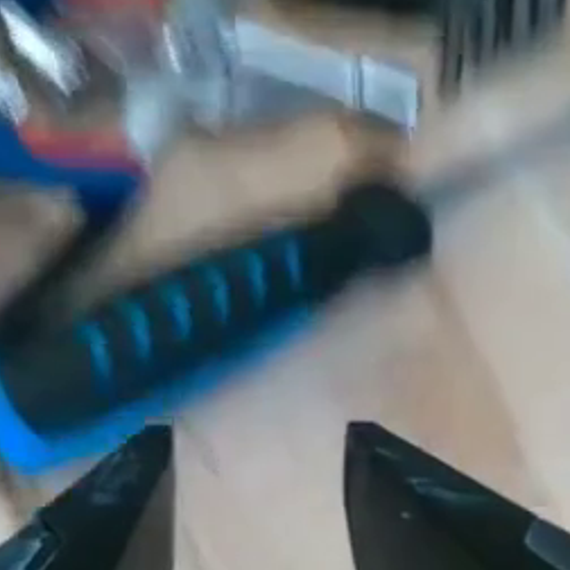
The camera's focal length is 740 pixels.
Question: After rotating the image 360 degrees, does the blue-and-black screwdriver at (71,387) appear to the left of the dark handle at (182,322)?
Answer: yes

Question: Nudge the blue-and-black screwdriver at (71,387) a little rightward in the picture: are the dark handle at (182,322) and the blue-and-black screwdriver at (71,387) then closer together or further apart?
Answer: closer together

